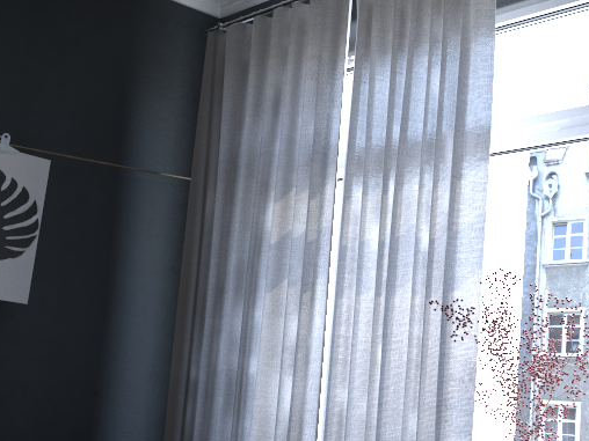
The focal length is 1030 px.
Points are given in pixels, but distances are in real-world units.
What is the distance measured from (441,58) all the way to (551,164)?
0.53m

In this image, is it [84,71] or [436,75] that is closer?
[436,75]

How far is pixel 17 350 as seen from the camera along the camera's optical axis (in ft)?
13.4

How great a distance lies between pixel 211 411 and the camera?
13.4ft

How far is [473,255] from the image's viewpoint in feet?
10.3

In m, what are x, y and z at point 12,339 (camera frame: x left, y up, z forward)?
(1.08, -0.46, 4.07)

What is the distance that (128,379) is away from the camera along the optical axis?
4.37 meters

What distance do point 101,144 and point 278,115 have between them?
0.80 meters

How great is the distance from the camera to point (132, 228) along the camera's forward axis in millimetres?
4452

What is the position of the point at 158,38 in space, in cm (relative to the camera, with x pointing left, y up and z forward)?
(59, 80, 461)

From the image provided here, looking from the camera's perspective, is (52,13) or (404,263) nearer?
(404,263)

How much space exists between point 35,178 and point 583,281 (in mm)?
2121

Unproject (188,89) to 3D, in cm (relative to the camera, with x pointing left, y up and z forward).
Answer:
(47, 59, 469)

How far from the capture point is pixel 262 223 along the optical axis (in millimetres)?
4049

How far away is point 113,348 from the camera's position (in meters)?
4.34

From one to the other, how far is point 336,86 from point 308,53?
209 millimetres

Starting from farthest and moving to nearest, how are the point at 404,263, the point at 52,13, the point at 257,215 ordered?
1. the point at 52,13
2. the point at 257,215
3. the point at 404,263

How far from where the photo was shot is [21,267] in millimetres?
4003

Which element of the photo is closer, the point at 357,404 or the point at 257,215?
the point at 357,404

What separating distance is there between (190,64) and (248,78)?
1.61ft

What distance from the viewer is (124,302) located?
4.39m

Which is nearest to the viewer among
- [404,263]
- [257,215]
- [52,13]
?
[404,263]

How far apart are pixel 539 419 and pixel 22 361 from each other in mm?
2017
